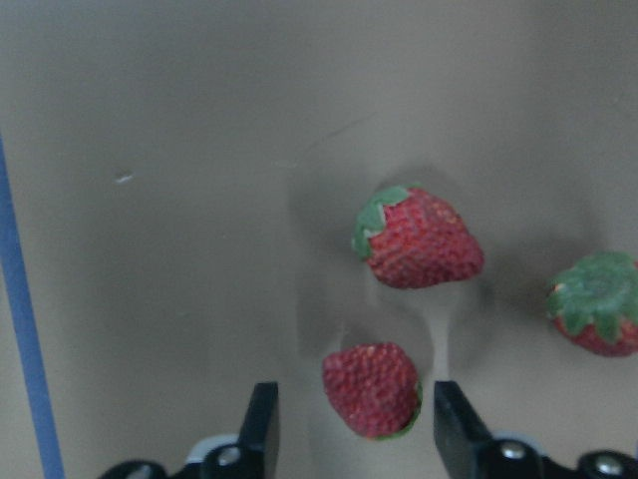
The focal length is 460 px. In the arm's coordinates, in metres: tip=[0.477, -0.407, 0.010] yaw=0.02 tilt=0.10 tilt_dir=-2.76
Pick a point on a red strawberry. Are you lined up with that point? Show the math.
Red strawberry: at (371, 379)
Spot straight below the gripper: (355, 407)
Error right in the picture ≈ 0.005 m
Error up in the picture ≈ 0.013 m
Picture right, in the arm's axes = (cos(yaw), sin(yaw)) = (cos(0.02), sin(0.02)) = (1.000, 0.020)
Picture up, in the arm's axes = (-sin(yaw), cos(yaw)) = (-0.020, 1.000)
Move = error right × picture right + error up × picture up = 0.005 × (1.000, 0.020) + 0.013 × (-0.020, 1.000) = (0.005, 0.013) m
Target = tip + move = (0.477, -0.407) + (0.005, 0.013) = (0.482, -0.394) m
Length of the move = √(0.005² + 0.013²) = 0.014 m
Lined up (within 0.02 m)? 0.014 < 0.02, so yes
